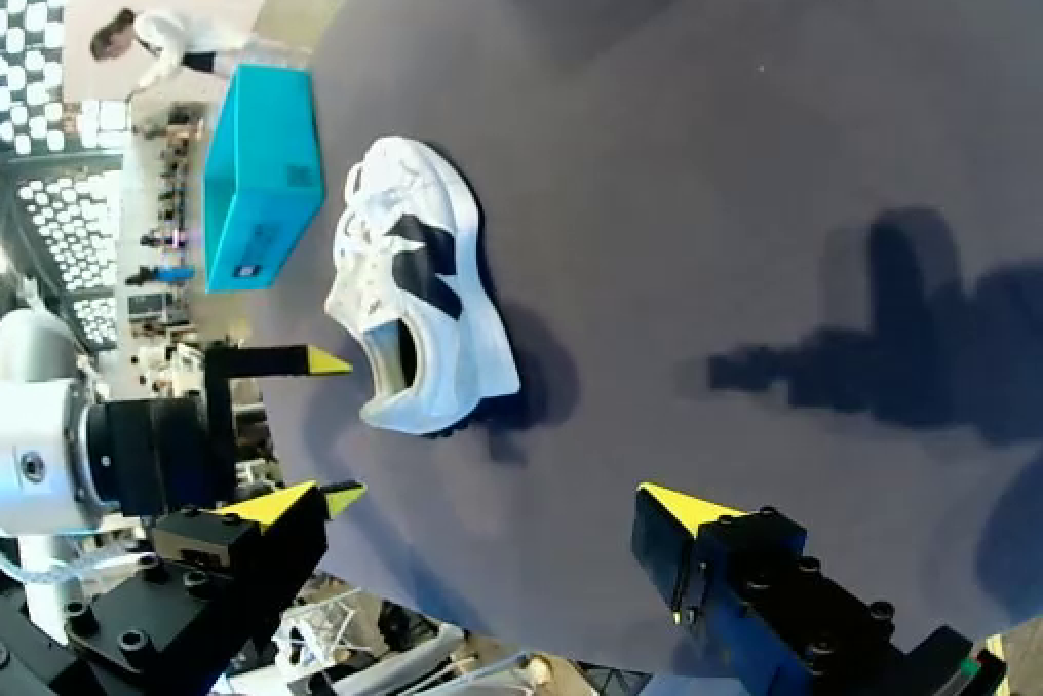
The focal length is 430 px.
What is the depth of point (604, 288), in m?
0.295
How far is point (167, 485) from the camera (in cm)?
18.8
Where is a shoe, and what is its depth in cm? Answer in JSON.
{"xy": [407, 296], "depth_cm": 32.2}
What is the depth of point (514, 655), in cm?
156.5
